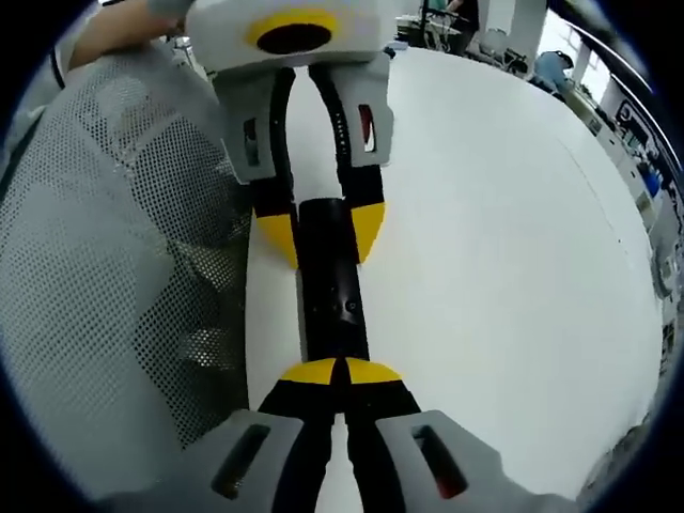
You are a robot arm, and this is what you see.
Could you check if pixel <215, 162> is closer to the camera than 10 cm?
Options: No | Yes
No
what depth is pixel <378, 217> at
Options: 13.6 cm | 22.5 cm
13.6 cm
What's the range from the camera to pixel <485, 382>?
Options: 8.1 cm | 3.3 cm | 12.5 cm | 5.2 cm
12.5 cm
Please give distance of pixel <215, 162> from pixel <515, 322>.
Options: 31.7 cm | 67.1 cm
31.7 cm
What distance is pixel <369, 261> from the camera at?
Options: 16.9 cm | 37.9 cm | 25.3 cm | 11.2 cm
16.9 cm
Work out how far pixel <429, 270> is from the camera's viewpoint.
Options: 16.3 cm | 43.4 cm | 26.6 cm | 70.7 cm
16.3 cm
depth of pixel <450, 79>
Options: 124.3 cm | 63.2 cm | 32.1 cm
32.1 cm
